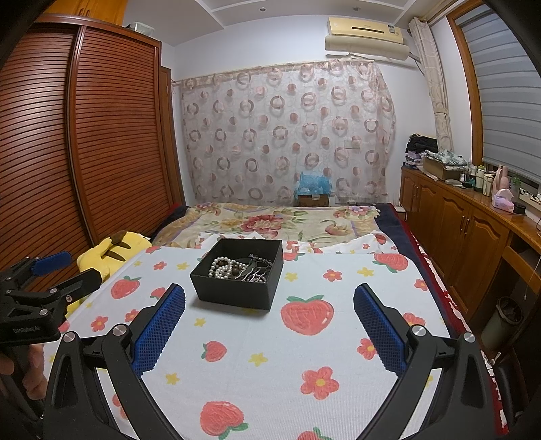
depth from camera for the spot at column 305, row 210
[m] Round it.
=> 1.4 meters
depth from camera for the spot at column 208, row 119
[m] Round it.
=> 2.0 meters
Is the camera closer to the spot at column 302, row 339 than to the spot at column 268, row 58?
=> Yes
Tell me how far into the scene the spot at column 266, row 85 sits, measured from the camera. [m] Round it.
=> 1.8 meters
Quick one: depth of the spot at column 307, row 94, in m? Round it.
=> 1.8 meters
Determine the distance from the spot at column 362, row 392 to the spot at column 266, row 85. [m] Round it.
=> 2.3 meters
